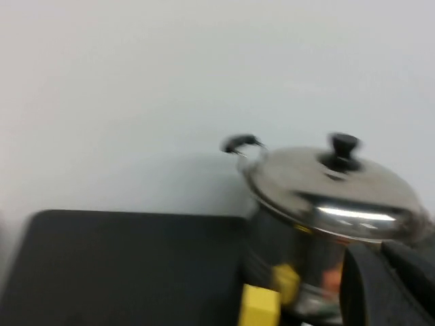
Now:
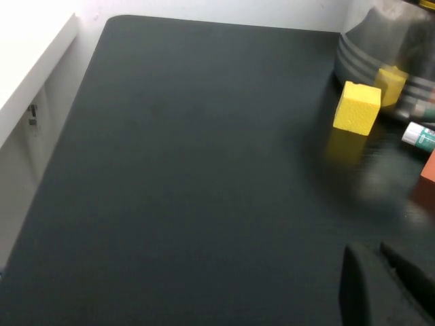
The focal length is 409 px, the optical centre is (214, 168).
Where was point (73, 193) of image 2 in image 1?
out of view
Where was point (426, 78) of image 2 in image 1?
[313, 284]
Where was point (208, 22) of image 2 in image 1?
[126, 213]
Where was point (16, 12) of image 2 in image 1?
out of view
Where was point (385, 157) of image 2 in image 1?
out of view
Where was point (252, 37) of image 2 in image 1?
[167, 228]
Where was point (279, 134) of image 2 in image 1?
out of view
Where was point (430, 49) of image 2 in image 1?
[312, 261]
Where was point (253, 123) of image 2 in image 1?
out of view
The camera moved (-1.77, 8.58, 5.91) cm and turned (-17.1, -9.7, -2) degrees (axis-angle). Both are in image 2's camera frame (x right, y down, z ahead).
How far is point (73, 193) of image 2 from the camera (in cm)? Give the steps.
Match in image 1: out of view, so can't triangulate
Depth ≈ 31.9 cm
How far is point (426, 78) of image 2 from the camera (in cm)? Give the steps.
Match in image 1: (313, 284)
Lens distortion: small
Without the rotation = (313, 284) rotated by (17.1, 9.7, 2) degrees = (383, 166)
Disparity in y = 166 - 78 = 88 px
Pixels from centre = 166 - 168 = -2 px
Depth = (focal length · move down - pixels from centre · move ahead) / disparity = (409 · 8.58 - (-2) · 5.91) / 88 = (3509.22 - (-11.82)) / 88 = 3521.04 / 88 = 40.0 cm
